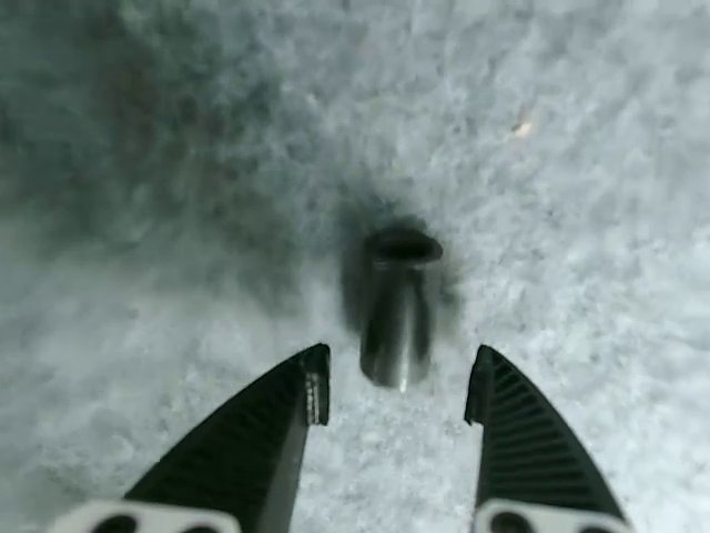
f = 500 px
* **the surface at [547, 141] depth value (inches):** 4.2
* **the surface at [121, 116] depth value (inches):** 4.3
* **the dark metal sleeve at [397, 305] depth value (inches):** 4.2
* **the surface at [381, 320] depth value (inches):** 4.3
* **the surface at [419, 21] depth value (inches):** 3.9
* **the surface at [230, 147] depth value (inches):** 4.4
